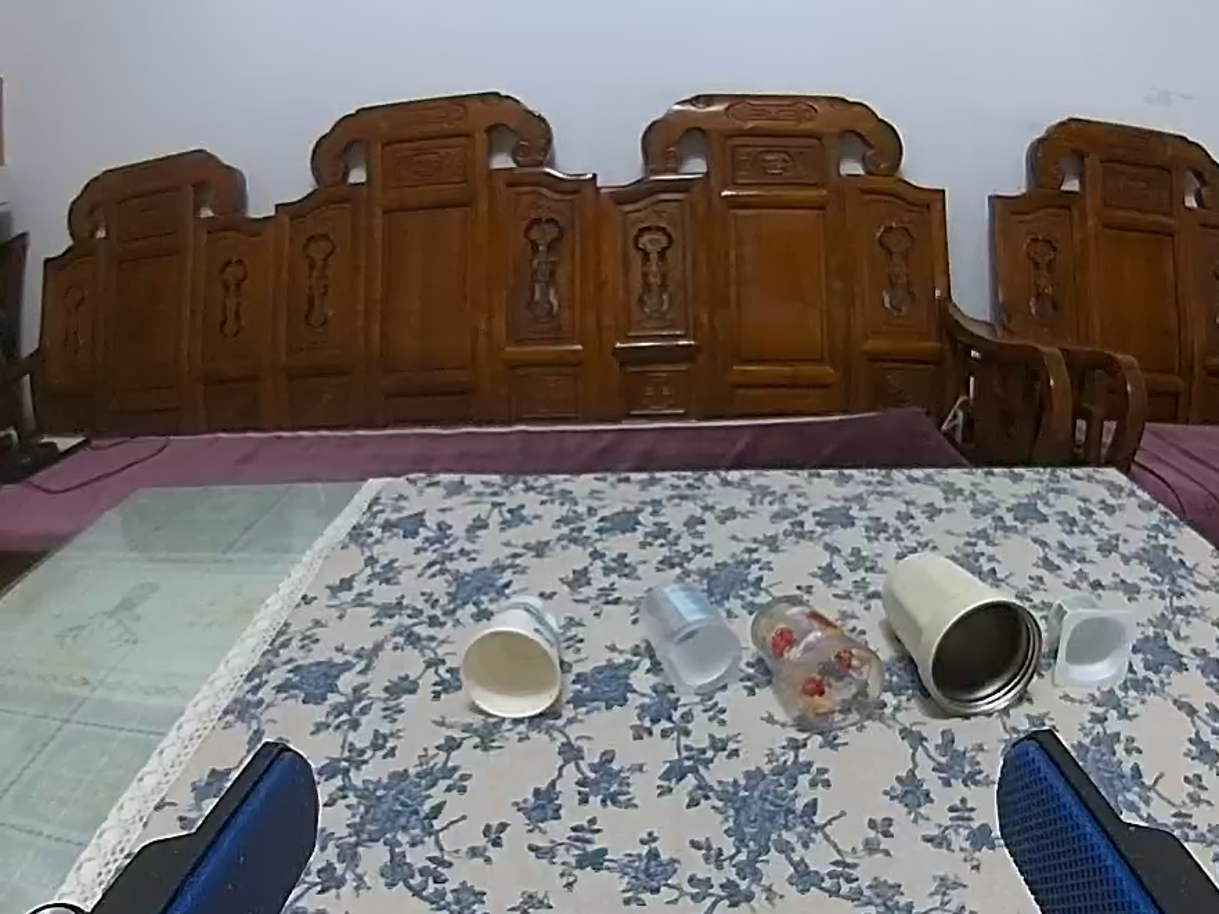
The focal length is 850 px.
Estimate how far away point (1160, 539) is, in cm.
84.0
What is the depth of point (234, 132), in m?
1.624
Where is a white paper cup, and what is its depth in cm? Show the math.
Position in the image: (511, 661)
Opposite edges: (481, 627), (553, 700)
Span in pixels = sqrt((553 - 481)**2 + (700 - 627)**2) = 103 px
Real span ~ 7.3 cm
Depth = focal length * real span / span in pixels = 850 * 7.3 / 103 = 60.2 cm
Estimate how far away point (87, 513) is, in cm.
125.5
